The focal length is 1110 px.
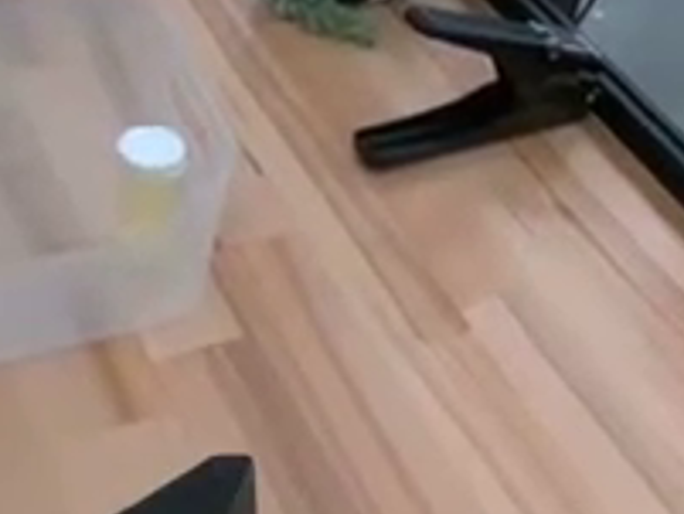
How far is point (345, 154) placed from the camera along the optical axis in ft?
1.865

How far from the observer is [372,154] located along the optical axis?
0.556 metres

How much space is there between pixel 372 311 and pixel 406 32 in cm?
22.9

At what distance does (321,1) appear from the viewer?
0.641 metres

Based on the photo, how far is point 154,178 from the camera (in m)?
0.443

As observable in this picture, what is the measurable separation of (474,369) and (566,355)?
4.5 cm

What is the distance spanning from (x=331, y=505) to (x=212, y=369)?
0.260ft

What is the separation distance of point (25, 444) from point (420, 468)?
0.150 m

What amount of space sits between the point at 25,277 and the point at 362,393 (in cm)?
14.1

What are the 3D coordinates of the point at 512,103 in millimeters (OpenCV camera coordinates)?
(91, -81, 586)

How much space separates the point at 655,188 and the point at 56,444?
33.9cm

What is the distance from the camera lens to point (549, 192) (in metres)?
0.571

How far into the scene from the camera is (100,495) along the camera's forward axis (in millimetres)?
407

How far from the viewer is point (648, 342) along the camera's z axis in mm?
503

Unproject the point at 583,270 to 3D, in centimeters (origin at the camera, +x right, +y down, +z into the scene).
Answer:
(11.8, 0.7, 53.1)

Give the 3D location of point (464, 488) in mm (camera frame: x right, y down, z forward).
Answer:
(49, 92, 431)

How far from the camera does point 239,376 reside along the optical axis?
0.455 m

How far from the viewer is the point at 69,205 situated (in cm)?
51.3
